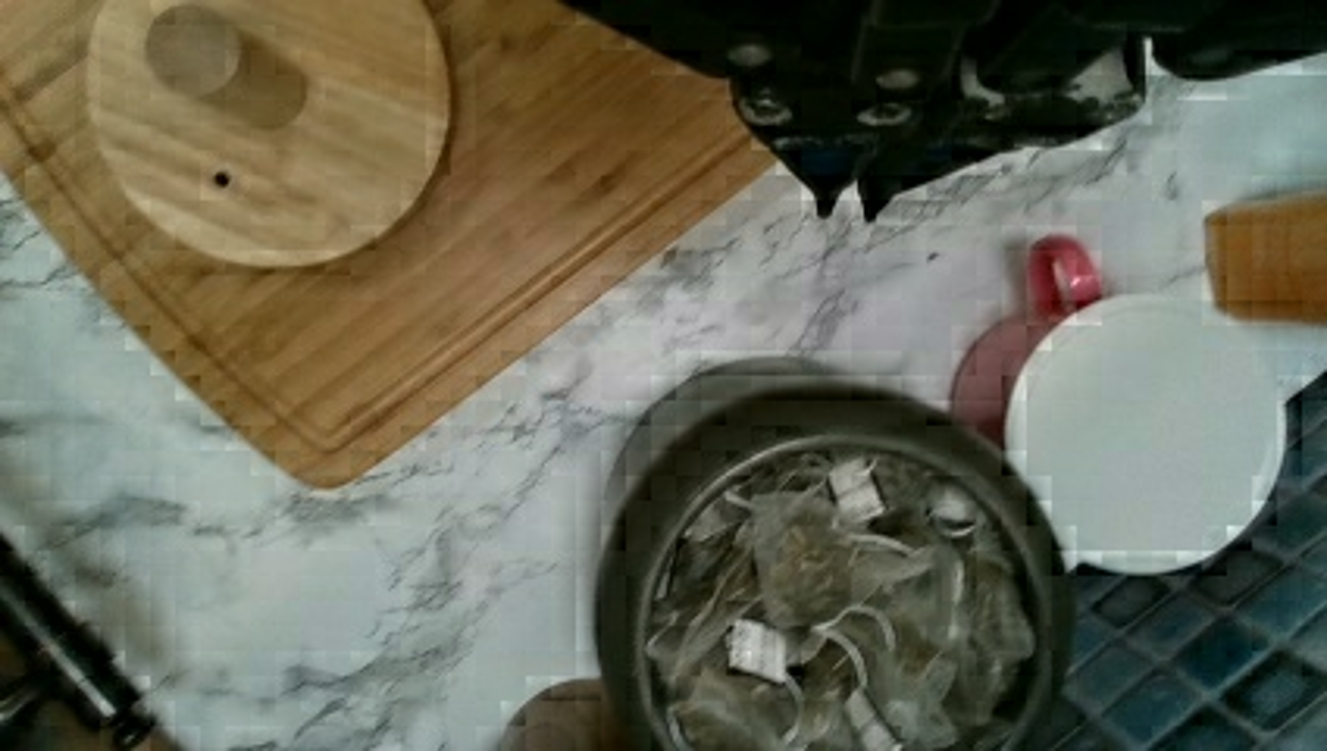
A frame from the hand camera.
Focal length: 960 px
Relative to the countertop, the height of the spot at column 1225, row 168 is 0.0 inches.
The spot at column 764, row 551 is 5.9 inches above the countertop.
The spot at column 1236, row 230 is 0.6 inches above the countertop.
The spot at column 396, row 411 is 0.8 inches above the countertop.
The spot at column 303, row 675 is 0.0 inches above the countertop.
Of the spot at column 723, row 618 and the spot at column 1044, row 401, the spot at column 1044, row 401 is lower.
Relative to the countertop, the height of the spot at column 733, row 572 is 5.9 inches.
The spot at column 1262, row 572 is 3.0 inches above the countertop.
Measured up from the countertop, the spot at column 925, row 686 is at 6.0 inches.
